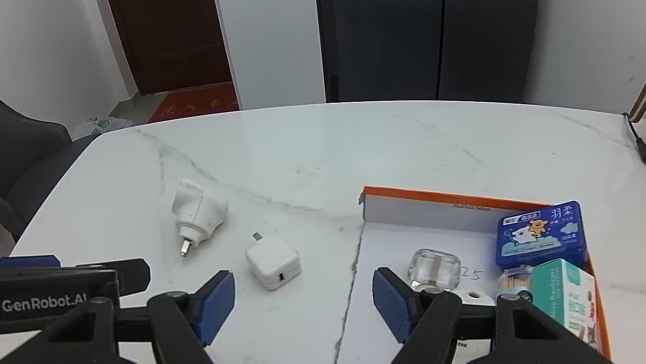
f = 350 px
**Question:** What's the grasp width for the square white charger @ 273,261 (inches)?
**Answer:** About 1.6 inches.

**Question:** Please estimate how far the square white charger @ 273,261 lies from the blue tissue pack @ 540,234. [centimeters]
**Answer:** Close to 24.7 centimeters.

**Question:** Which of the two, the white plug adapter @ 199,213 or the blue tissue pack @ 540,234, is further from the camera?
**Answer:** Looks like the white plug adapter.

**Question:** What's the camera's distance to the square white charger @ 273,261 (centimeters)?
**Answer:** That's 31.6 centimeters.

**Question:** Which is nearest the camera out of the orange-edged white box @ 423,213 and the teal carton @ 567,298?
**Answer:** The teal carton is closer to the camera.

